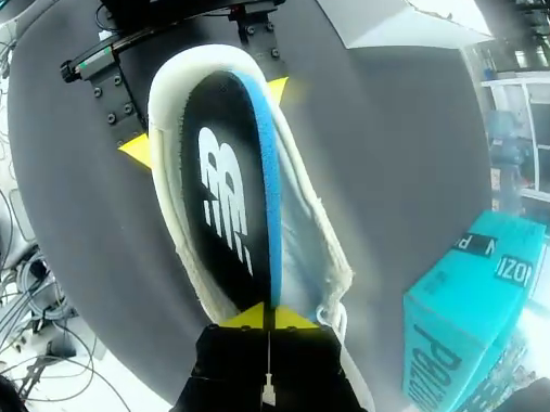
Can you measure pixel (393, 161) to pixel (88, 266)?
1: 339 mm 2: 158 mm

1

Can you measure pixel (112, 140) to pixel (340, 218)?
1: 474 mm 2: 227 mm

2

Can you measure pixel (355, 358) to pixel (89, 116)?
1: 79 mm 2: 140 mm 3: 441 mm 4: 249 mm

3

I'd like the distance from the camera to pixel (89, 116).
1: 145 mm 2: 15 mm 3: 31 mm 4: 67 mm

1

Under 300 mm from the camera, pixel (112, 140)?
1: No 2: Yes

2

At what distance from the camera does pixel (393, 161) appear?
1: 231 mm 2: 109 mm 3: 491 mm 4: 51 mm

1

Is pixel (407, 75) in excess of 130 mm from the lens?
1: No 2: Yes

2

So how far away from us is pixel (88, 266) in this picture?
1: 307 mm 2: 162 mm

2

